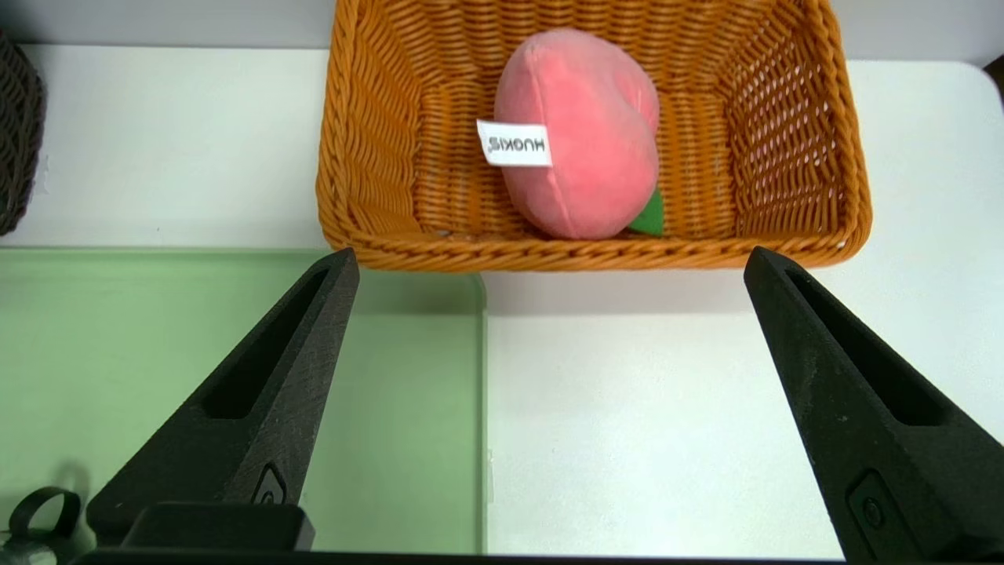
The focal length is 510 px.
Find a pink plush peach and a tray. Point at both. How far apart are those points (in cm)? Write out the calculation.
Pink plush peach: pixel (580, 133), depth: about 24.7 cm
Tray: pixel (158, 313), depth: about 33.0 cm
Difference in the image plane: about 27.9 cm
Depth difference = 33.0 - 24.7 = 8.3 cm
Total distance = sqrt(difference in the image plane^2 + depth difference^2) = sqrt(27.9^2 + 8.3^2) = 29.1 cm
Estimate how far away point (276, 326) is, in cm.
9.0
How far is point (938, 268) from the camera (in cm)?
36.2
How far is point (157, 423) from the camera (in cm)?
31.2
